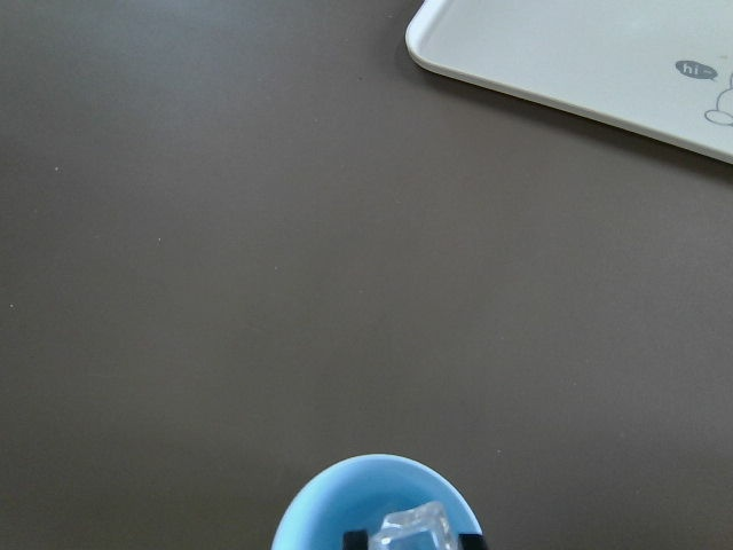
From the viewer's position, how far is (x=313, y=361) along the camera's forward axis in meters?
0.304

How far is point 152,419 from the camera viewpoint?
29.7cm

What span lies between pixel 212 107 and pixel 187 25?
0.100 metres

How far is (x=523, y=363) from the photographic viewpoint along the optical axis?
29.4 cm

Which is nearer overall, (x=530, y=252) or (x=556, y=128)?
(x=530, y=252)

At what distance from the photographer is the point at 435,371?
11.65 inches

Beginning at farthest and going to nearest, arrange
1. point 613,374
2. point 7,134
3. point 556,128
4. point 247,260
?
point 7,134 → point 556,128 → point 247,260 → point 613,374

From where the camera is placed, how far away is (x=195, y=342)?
12.44 inches

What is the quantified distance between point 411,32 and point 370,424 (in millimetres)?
291

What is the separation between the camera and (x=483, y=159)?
1.174 feet

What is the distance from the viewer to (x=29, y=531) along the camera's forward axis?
0.904 feet

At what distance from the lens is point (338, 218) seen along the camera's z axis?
347mm

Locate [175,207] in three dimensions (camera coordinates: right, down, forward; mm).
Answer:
(-131, -45, 362)

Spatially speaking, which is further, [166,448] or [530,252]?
[530,252]

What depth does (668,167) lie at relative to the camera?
1.124 ft

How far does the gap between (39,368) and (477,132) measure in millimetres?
318

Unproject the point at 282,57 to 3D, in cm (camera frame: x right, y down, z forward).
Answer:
(-6.8, -17.0, 41.8)

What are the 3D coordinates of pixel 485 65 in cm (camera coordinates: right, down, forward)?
(8.7, -15.4, 39.4)

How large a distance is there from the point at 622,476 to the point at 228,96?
0.361m

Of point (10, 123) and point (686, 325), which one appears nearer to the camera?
point (686, 325)

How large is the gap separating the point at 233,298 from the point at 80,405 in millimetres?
104

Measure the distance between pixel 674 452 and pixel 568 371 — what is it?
0.062 m

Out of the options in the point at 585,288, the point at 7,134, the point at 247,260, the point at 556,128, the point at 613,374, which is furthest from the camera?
the point at 7,134
